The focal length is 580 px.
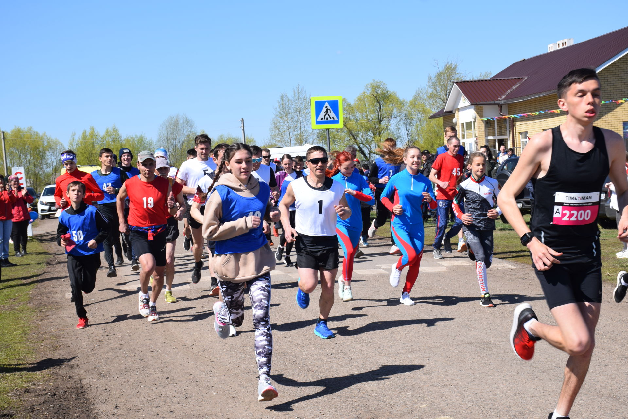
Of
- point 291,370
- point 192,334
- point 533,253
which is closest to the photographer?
point 533,253

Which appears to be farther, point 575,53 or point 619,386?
point 575,53

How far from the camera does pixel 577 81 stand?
354 cm

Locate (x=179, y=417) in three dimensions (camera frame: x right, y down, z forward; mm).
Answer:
(-1010, 1568, 4391)

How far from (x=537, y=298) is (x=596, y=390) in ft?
11.6

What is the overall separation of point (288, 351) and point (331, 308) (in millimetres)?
1595

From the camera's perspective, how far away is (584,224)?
3596 mm

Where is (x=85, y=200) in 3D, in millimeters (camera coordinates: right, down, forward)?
(-3714, -144, 9500)

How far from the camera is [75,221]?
7.75 m

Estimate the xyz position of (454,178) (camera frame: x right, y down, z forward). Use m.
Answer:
(2.83, -0.62, 11.76)

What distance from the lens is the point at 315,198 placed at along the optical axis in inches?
252

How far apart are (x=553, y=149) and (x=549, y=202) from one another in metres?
0.33

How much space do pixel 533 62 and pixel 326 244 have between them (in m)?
38.4

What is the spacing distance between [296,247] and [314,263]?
1.11ft

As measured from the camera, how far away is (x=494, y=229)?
7707 millimetres

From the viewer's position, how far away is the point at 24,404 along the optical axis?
4.89 metres

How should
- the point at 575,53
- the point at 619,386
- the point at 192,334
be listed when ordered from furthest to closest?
the point at 575,53
the point at 192,334
the point at 619,386

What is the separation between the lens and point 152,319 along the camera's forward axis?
7.72 metres

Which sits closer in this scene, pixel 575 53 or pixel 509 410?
pixel 509 410

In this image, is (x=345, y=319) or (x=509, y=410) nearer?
(x=509, y=410)

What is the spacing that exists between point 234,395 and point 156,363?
1364 mm

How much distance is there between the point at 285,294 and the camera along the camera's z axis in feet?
29.5

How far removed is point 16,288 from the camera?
11023mm
